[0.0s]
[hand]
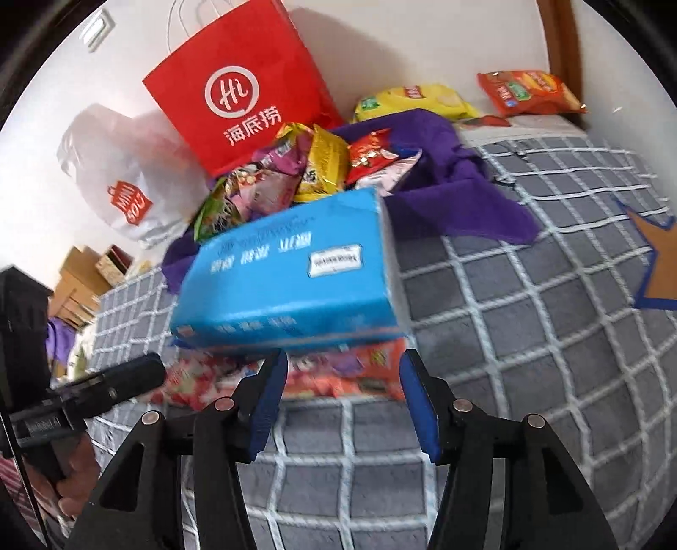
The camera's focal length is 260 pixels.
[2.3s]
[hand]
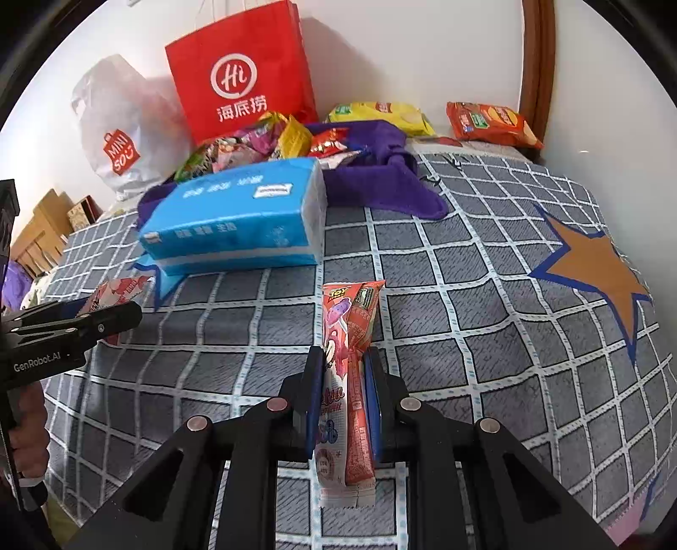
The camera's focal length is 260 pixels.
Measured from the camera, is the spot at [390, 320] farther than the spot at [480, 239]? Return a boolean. False
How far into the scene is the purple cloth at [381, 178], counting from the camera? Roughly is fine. 220 millimetres
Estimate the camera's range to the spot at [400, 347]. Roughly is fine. 147 millimetres
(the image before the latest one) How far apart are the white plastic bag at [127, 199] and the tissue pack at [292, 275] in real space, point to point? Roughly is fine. 451 millimetres
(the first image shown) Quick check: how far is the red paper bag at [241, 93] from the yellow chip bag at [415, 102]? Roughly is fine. 246 millimetres
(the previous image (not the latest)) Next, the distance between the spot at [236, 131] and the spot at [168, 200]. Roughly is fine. 175 millimetres
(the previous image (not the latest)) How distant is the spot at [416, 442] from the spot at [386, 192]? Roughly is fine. 182 millimetres
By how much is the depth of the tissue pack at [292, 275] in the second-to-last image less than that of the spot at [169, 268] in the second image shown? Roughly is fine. 70 millimetres
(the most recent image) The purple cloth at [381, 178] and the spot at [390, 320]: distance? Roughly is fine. 133 millimetres
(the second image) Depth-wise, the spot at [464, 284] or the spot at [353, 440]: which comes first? The spot at [353, 440]
